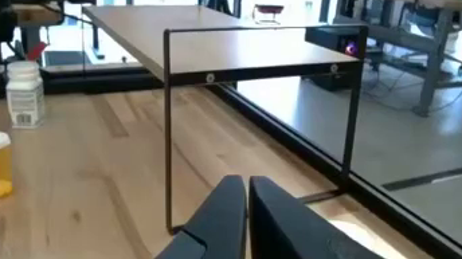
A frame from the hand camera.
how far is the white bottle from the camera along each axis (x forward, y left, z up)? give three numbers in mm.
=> (575, 245, 24)
